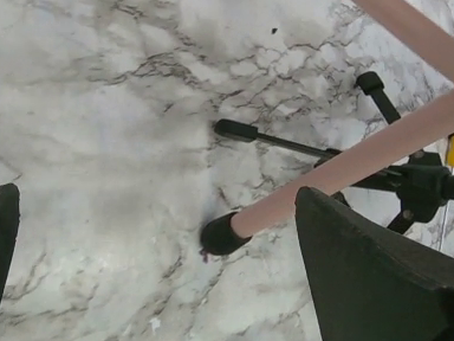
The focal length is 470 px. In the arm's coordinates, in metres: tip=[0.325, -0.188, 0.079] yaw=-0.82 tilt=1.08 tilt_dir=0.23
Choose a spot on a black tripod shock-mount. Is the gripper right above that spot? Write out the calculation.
Black tripod shock-mount: pixel (425, 185)
Where the gripper would land: (57, 182)
Gap right in the picture ≈ 0.176 m
Gap up in the picture ≈ -0.007 m
Picture right, in the arm's axes = (cos(yaw), sin(yaw)) = (cos(-0.82), sin(-0.82)) = (0.682, -0.731)
Picture up, in the arm's axes = (-sin(yaw), cos(yaw)) = (0.731, 0.682)
Move = gap right · picture right + gap up · picture up = 0.176 · (0.682, -0.731) + (-0.007) · (0.731, 0.682) = (0.115, -0.133) m
New position = tip + move = (0.325, -0.188) + (0.115, -0.133) = (0.440, -0.321) m
Length of the move = √(0.115² + (-0.133)²) = 0.176 m
Lined up (within 0.02 m)? 0.176 ≥ 0.02, so no
